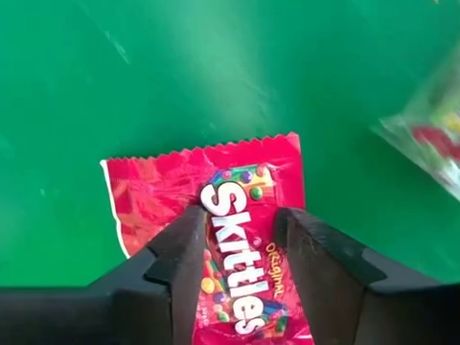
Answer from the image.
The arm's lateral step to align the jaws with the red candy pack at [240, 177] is 0.005 metres left.
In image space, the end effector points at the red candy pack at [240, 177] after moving up.
